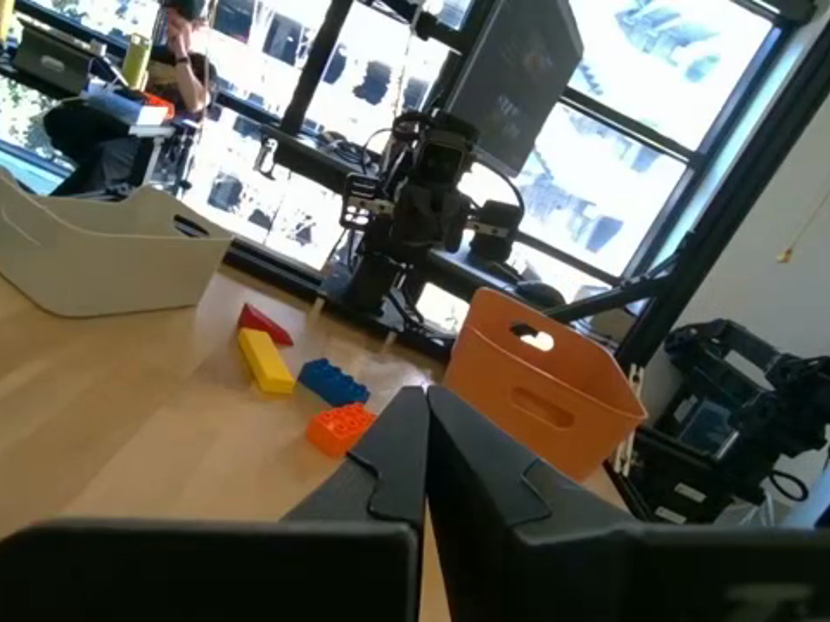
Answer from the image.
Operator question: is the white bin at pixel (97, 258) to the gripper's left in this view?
Yes
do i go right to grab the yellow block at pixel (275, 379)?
No
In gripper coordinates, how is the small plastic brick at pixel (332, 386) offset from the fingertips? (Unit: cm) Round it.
4 to the left / 19 down / 39 forward
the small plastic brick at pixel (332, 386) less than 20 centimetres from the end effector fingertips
No
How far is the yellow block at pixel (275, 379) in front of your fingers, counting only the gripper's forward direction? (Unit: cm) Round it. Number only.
36
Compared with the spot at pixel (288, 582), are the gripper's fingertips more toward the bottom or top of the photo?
Top
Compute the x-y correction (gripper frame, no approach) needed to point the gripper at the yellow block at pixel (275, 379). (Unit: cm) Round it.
9 to the left / 17 down
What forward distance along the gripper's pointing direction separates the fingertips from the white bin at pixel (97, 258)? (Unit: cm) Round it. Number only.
36
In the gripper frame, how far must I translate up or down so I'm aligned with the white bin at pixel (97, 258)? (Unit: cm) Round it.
6 down
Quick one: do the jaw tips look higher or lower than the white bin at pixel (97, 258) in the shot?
Lower
